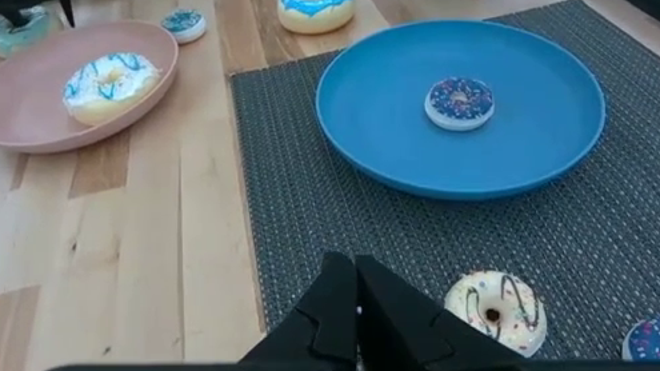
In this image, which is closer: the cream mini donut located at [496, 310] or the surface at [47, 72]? The cream mini donut located at [496, 310] is nearer the lens.
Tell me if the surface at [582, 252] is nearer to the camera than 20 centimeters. no
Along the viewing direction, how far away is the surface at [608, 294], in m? Estimated at 0.240 meters.
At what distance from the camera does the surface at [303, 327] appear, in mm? 68 millimeters from the camera.
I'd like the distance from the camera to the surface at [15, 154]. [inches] 14.2 inches, roughly.
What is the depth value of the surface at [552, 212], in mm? The surface at [552, 212] sits about 279 millimeters away.
